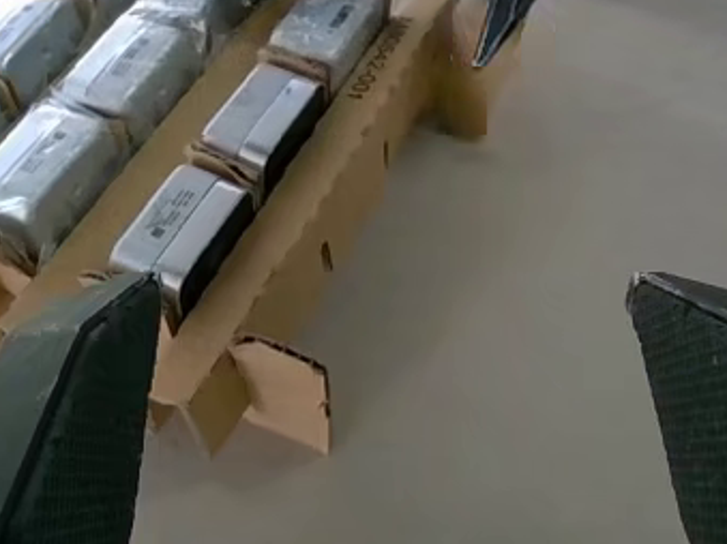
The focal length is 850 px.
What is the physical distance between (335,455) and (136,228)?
8.2 centimetres

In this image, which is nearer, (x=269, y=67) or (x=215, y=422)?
(x=215, y=422)

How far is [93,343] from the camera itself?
77 millimetres

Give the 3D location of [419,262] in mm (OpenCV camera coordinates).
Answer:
(18, -3, 272)

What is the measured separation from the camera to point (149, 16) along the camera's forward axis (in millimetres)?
262

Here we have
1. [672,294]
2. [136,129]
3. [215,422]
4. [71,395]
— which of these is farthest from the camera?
[136,129]

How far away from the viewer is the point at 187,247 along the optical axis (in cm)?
21.6

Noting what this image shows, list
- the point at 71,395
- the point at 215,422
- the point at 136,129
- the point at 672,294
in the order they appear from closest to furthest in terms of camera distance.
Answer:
the point at 71,395
the point at 672,294
the point at 215,422
the point at 136,129

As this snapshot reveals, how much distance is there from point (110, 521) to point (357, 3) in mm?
224

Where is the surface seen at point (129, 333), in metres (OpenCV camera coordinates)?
(-0.025, 0.006, 0.089)

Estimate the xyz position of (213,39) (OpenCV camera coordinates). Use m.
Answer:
(-0.048, -0.075, 0.267)

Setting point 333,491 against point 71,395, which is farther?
point 333,491

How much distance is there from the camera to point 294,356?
0.20m

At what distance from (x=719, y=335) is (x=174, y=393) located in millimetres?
145

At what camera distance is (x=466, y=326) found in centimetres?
25.8

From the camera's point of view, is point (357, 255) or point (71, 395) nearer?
point (71, 395)

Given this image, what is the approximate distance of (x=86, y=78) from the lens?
0.804ft

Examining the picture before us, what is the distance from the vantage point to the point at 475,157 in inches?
11.72

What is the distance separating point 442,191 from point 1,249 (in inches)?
5.66

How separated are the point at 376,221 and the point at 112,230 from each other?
0.295 feet

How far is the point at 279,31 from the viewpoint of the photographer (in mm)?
264

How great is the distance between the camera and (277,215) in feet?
0.77

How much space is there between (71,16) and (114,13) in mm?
17
